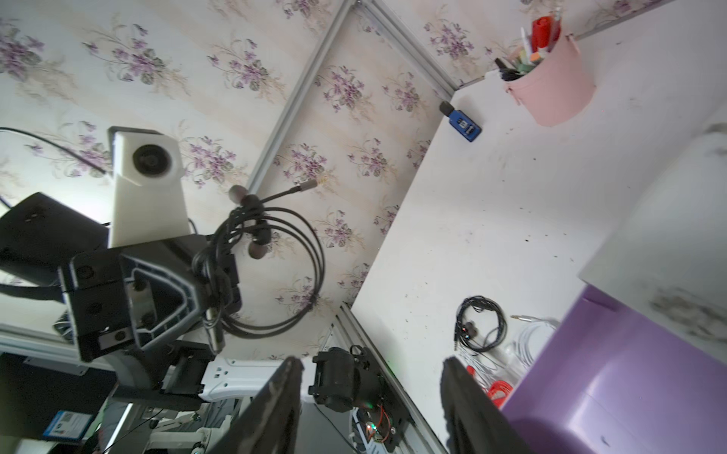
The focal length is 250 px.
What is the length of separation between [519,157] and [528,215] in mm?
125

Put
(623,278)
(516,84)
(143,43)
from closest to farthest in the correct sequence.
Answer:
1. (623,278)
2. (516,84)
3. (143,43)

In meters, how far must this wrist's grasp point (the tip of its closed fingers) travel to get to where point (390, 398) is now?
0.458

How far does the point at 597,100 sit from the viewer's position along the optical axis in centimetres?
40.4

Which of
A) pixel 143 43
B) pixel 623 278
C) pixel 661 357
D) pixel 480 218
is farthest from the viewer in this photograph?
pixel 143 43

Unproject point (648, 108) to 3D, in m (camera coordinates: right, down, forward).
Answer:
(0.381, -0.148, 0.343)

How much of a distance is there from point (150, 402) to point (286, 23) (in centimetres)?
76.7

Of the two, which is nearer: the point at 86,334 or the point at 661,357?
the point at 661,357

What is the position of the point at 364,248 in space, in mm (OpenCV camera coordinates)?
(-6, 69, 806)

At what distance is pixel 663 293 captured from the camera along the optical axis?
0.348ft

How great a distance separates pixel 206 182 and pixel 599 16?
2.832ft

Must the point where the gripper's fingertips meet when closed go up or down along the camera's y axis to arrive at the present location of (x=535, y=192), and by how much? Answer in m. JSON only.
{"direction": "up", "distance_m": 0.103}

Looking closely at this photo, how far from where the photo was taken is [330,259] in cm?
77.0

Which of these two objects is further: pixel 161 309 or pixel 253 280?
pixel 253 280

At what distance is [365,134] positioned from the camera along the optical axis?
756 millimetres

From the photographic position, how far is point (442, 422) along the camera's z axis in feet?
1.280

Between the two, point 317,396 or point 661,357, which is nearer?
point 661,357

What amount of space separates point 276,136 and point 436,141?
44.3 cm

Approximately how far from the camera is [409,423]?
1.428ft

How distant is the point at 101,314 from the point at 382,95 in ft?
2.467

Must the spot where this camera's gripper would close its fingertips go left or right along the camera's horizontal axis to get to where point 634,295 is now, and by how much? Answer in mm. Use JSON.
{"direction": "right", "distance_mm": 119}

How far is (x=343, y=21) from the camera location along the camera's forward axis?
0.680 meters

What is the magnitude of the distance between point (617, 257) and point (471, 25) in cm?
68.6

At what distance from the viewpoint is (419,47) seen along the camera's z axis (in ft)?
2.445

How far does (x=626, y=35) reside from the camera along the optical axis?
16.10 inches

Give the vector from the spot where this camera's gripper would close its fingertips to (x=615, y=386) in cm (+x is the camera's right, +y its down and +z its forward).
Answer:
(15.1, 4.1, 5.9)

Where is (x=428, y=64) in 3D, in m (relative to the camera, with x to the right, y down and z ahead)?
(0.186, -0.450, 0.763)
